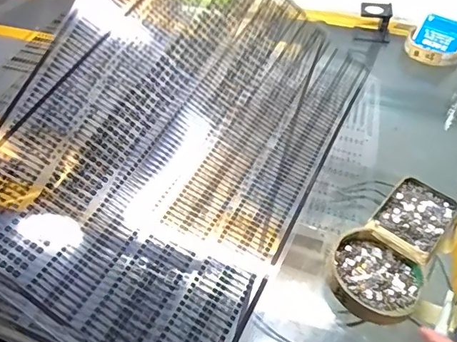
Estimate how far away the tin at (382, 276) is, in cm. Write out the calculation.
Endpoints: (333, 252), (414, 310)
Physical size ≈ 9.0 cm
Apparent size = sqrt((414 - 333)^2 + (310 - 252)^2) = 100 px
Focal length ≈ 420 px
Distance from the camera = focal length * physical size / apparent size = 420 * 9.0 / 100 = 37.8 cm
